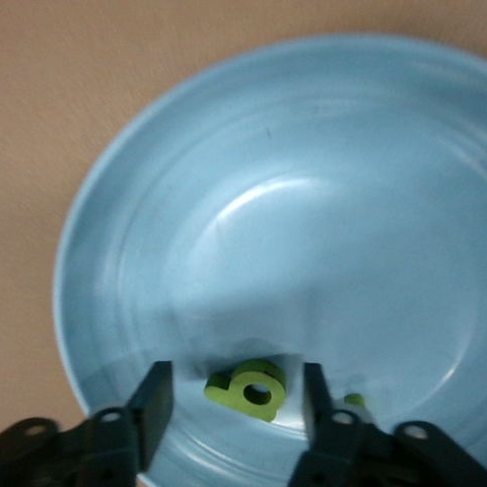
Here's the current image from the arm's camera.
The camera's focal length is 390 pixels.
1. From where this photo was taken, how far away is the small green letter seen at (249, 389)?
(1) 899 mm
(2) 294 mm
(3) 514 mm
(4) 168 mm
(4) 168 mm
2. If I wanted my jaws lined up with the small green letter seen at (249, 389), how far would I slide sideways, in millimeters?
Right 5 mm.
